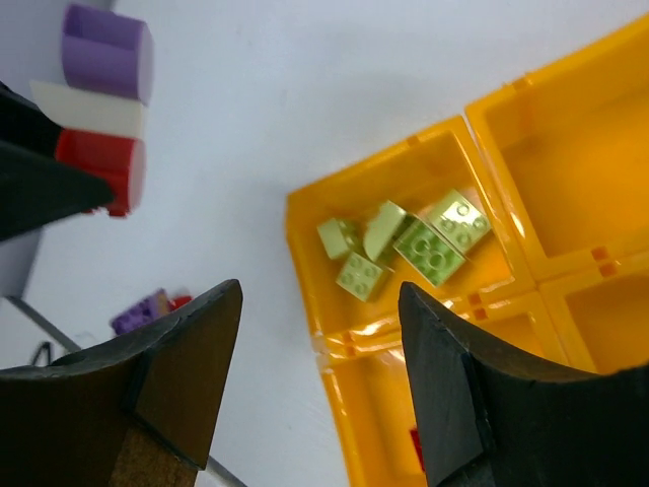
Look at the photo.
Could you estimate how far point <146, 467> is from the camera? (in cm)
8.0 cm or so.
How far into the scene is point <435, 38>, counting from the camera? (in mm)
351 mm or so.
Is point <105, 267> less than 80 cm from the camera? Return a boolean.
True
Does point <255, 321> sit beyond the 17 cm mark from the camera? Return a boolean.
True
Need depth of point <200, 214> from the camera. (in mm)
It's roughly 459 mm from the lens.
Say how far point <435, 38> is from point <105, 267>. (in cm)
~48.3 cm
